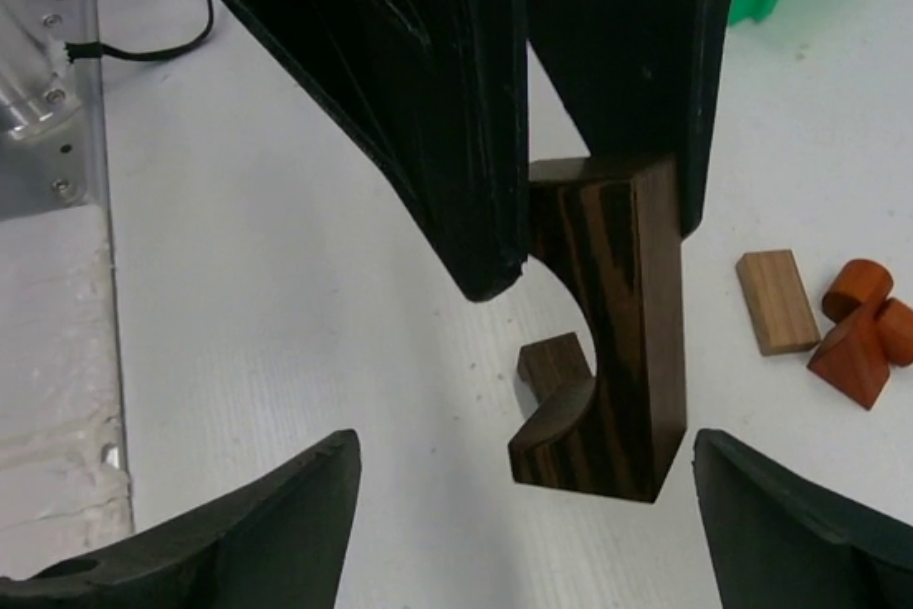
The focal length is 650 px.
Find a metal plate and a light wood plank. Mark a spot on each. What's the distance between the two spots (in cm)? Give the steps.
Metal plate: pixel (45, 91), depth ≈ 36.5 cm
Light wood plank: pixel (776, 300), depth ≈ 36.1 cm
Difference in the image plane ≈ 42.9 cm
Depth difference = 36.5 - 36.1 = 0.4 cm
Distance = sqrt(difference in the image plane^2 + depth difference^2) = sqrt(42.9^2 + 0.4^2) = 42.9 cm
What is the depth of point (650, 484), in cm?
11.6
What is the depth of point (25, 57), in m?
0.352
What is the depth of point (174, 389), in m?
0.324
